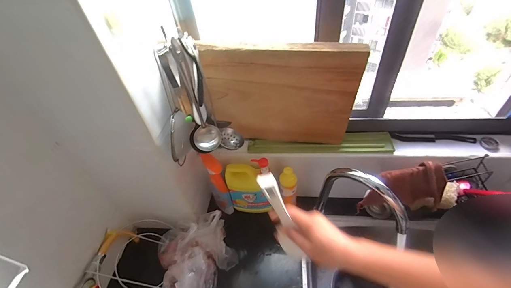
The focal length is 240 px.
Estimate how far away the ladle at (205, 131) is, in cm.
50.1
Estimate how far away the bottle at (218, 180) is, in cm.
80.4
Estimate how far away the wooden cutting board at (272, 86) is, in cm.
65.7
